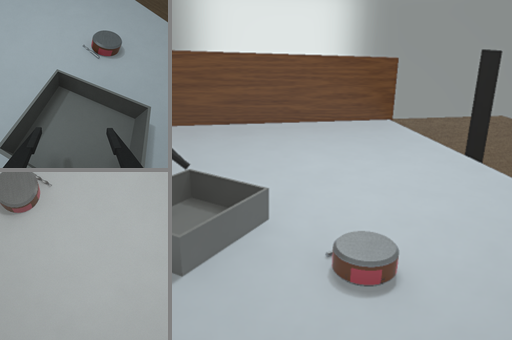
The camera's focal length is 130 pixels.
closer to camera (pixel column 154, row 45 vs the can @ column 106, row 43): the can @ column 106, row 43
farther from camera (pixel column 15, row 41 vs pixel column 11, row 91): pixel column 15, row 41
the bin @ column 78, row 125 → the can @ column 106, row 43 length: 0.229m
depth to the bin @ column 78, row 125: 0.238m
